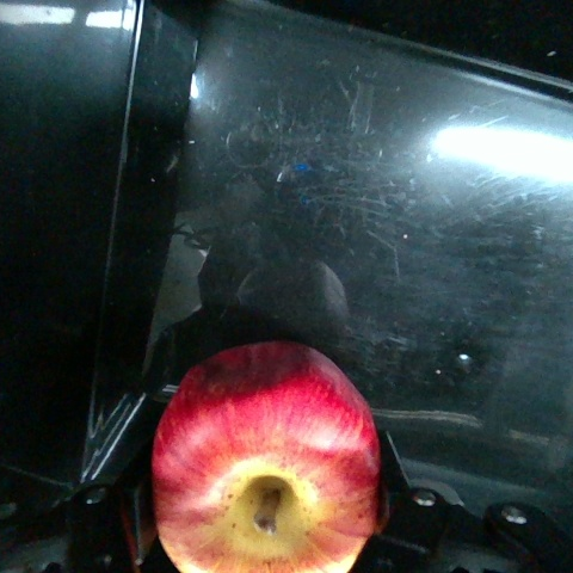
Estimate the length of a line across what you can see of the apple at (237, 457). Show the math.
Actual size ≈ 6.2 cm
Edges: (153, 457), (379, 457)
Apparent size = 379 − 153 = 226 px
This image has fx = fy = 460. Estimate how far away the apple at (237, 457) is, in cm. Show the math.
Depth = focal length × actual size / apparent size = 460 × 6.2 / 226 = 12.6 cm
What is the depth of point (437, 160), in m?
0.17
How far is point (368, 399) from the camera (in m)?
0.20
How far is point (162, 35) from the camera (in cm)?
14.7
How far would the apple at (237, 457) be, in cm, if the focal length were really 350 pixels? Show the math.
Depth = focal length × actual size / apparent size = 350 × 6.2 / 226 = 9.6 cm
